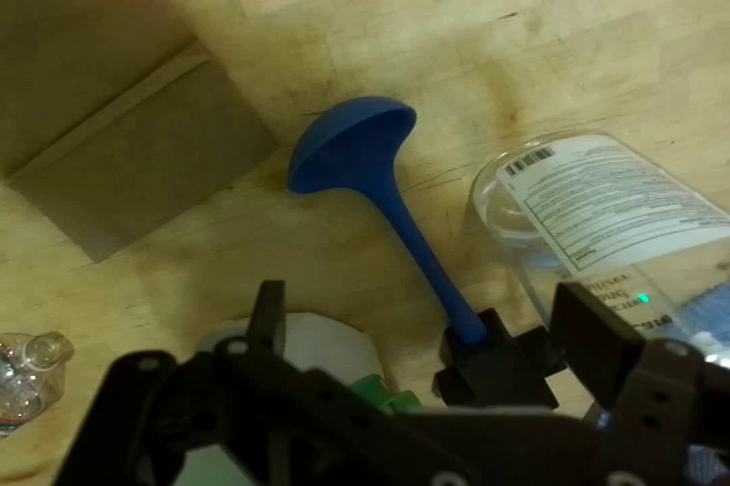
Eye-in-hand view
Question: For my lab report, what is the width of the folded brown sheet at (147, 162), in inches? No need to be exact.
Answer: It measures about 3 in.

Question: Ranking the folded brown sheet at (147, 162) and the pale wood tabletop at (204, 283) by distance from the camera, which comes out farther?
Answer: That's the pale wood tabletop.

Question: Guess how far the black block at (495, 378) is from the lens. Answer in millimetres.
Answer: Its depth is about 374 mm.

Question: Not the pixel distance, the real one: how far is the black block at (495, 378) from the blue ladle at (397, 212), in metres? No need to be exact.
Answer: Close to 0.15 m.

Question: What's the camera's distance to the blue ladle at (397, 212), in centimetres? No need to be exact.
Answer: I'd say 34 cm.

